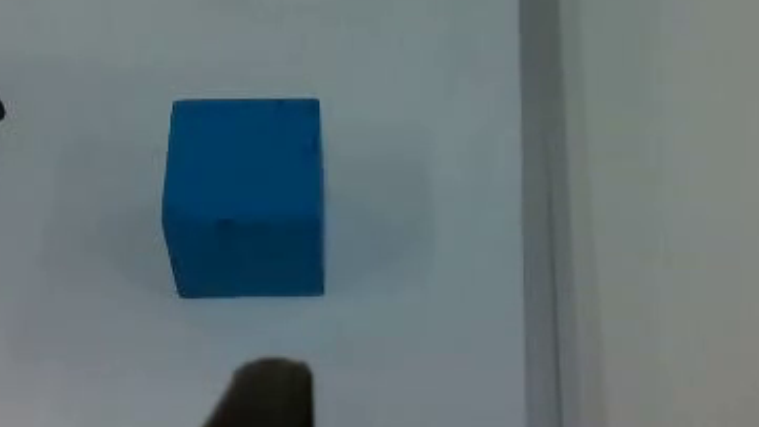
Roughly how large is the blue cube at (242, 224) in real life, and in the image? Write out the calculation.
Physical size ≈ 6.5 cm
Endpoints: (241, 98), (244, 294)
Apparent size = √((244 − 241)² + (294 − 98)²) = 196 px
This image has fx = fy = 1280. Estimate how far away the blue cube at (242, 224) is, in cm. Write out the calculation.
Distance = focal length × physical size ÷ apparent size = 1280 × 6.5 ÷ 196 = 42.4 cm
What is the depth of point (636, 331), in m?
0.418
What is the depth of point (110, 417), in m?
0.407
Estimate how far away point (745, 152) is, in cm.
46.1
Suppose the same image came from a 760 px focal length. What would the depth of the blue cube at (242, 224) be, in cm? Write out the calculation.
Distance = focal length × physical size ÷ apparent size = 760 × 6.5 ÷ 196 = 25.2 cm
